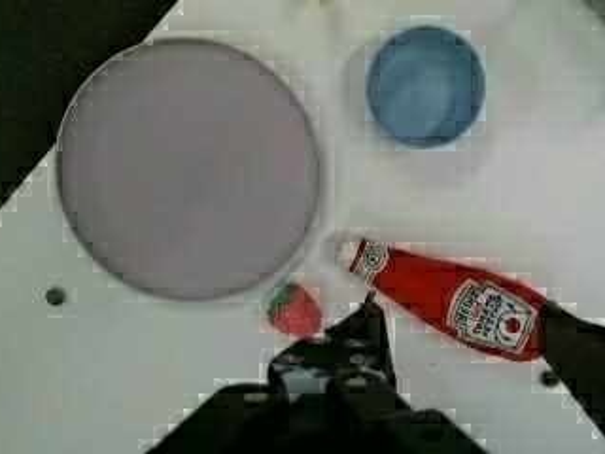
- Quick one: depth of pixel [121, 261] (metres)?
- Roughly 0.562 m
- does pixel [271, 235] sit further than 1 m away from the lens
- No
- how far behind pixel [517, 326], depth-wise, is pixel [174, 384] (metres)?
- Roughly 0.107 m
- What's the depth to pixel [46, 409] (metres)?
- Roughly 0.606 m
